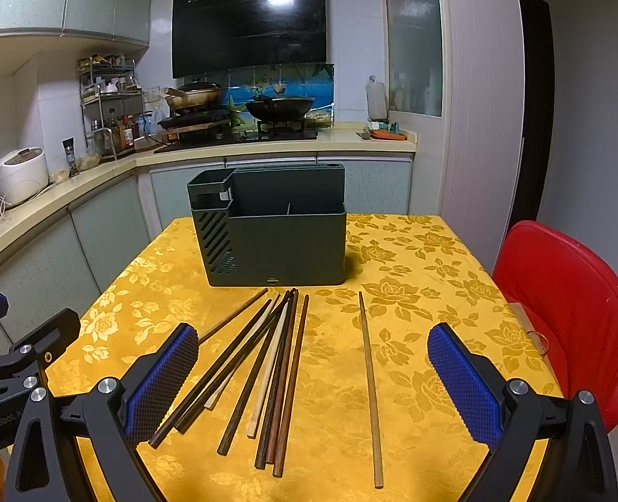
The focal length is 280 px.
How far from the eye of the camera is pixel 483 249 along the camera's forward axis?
924 millimetres

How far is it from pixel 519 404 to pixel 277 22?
1.605 m

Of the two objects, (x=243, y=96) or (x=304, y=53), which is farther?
(x=243, y=96)

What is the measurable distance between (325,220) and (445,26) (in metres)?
0.765

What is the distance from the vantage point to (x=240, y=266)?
1.329ft

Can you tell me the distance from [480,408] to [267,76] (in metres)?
1.667

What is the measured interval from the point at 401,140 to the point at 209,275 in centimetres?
97.6

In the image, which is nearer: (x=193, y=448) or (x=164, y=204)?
(x=193, y=448)

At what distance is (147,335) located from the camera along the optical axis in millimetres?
324

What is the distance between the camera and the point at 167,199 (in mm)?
1137

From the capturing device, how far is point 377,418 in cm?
22.8

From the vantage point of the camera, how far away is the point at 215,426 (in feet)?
0.730

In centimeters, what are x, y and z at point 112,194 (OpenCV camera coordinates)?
(-78.4, -22.5, 91.8)

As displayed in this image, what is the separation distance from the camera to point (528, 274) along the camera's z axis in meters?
0.649

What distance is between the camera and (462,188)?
2.680 feet

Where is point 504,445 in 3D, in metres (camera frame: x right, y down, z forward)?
(0.046, 0.046, 0.043)

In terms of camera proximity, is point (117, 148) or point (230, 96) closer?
point (117, 148)
